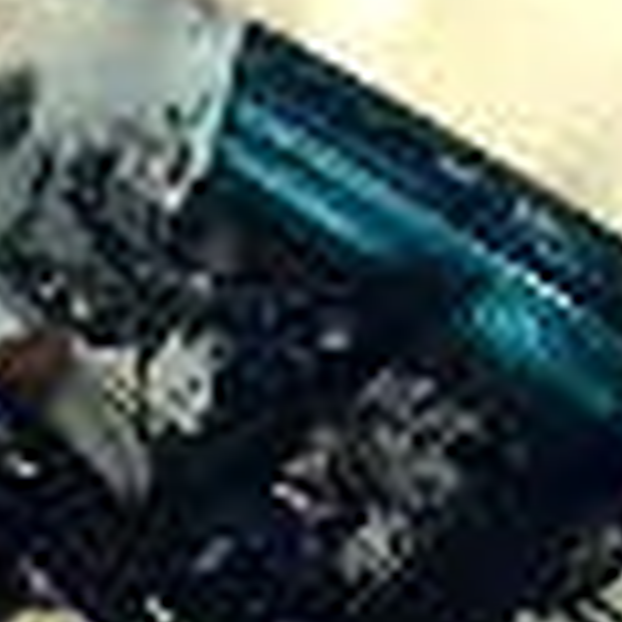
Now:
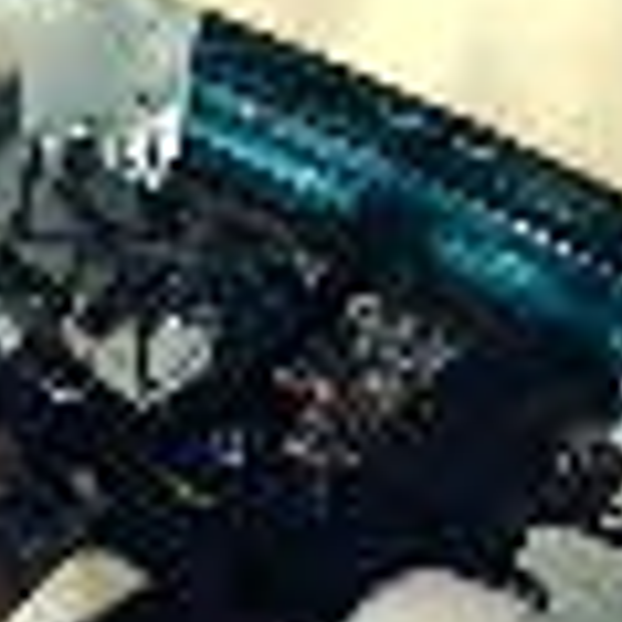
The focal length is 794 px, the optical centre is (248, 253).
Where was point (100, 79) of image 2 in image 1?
[125, 85]
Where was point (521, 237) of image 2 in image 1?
[573, 317]
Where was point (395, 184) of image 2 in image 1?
[442, 239]
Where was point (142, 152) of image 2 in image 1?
[163, 170]
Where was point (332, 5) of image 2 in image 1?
[393, 33]
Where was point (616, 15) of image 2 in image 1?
out of view
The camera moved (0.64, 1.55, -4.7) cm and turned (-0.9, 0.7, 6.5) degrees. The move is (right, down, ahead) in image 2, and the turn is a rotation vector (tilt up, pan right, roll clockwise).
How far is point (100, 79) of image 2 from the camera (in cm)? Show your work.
Same point in image 1: (125, 85)
Lens distortion: small
With the camera's turn undone = (125, 85) rotated by (0.9, -0.7, -6.5) degrees = (96, 87)
Shift in y = 87 − 79 = 8 px, too small to triangulate
Depth by eye ≈ 47.7 cm
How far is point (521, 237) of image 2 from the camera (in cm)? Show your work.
Same point in image 1: (573, 317)
Lens distortion: too large to triangulate
Depth by eye ≈ 42.9 cm
